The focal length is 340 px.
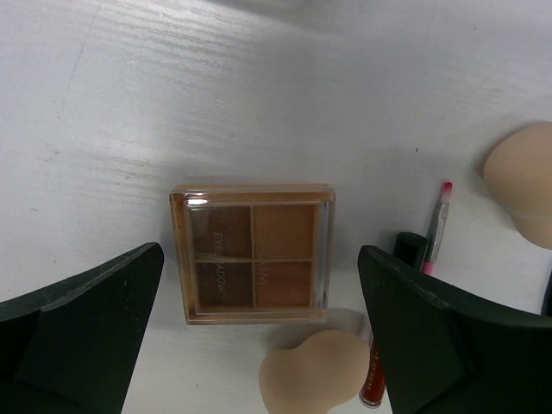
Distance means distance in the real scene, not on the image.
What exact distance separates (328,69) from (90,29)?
0.281 feet

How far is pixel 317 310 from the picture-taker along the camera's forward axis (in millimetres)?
165

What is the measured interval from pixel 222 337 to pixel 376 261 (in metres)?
0.095

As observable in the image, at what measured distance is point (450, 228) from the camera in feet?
0.503

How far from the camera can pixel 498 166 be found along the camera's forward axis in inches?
4.99

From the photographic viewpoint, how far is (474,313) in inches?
2.82

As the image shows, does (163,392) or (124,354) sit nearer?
(124,354)

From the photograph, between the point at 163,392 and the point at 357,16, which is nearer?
the point at 357,16

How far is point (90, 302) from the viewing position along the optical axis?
0.298 ft

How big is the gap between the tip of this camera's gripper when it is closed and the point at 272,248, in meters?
0.006

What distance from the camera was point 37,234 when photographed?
0.486 ft

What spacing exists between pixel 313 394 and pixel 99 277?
0.354 ft

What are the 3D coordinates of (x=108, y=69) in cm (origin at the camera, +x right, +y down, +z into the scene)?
(-6.0, -5.2, 12.2)

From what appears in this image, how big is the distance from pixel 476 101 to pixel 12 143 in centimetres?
18.4

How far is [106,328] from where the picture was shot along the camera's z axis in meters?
0.100

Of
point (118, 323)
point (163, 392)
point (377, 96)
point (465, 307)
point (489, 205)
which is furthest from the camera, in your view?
point (163, 392)

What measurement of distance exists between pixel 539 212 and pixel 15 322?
0.524 ft

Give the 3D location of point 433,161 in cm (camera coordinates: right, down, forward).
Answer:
(6.7, -2.1, 14.0)

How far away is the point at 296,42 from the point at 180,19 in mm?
41

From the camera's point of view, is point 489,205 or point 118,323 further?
point 489,205

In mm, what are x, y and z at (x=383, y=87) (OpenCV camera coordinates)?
(42, -48, 128)

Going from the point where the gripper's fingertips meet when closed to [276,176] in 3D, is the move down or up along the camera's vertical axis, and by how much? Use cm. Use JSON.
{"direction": "up", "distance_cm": 3.2}

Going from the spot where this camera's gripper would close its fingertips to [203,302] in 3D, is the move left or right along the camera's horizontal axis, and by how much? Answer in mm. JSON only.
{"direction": "left", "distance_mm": 27}

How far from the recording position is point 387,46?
0.122m

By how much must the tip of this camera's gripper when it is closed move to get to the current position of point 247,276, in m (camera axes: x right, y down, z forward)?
(-0.006, 0.012, 0.004)

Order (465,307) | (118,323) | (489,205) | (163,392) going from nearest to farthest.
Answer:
(465,307)
(118,323)
(489,205)
(163,392)

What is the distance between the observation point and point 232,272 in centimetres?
15.2
